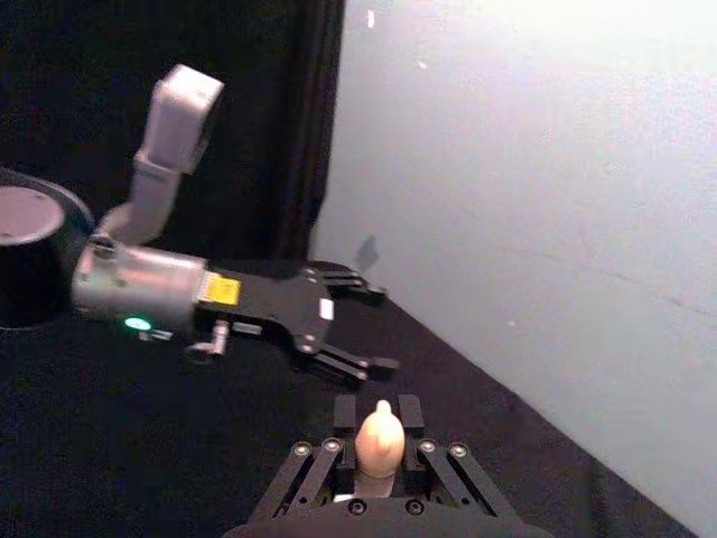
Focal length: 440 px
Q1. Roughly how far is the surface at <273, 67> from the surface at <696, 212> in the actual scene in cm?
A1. roughly 78.1cm

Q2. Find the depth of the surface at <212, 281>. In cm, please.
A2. roughly 31.8cm

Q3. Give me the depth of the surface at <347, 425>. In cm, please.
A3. roughly 14.3cm

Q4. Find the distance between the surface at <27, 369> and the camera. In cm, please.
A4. roughly 39.6cm

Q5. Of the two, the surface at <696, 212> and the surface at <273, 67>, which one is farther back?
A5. the surface at <273, 67>

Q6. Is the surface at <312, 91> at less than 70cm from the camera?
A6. no

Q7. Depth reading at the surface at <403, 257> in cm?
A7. roughly 72.0cm

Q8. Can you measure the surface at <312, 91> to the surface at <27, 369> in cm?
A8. roughly 69.9cm

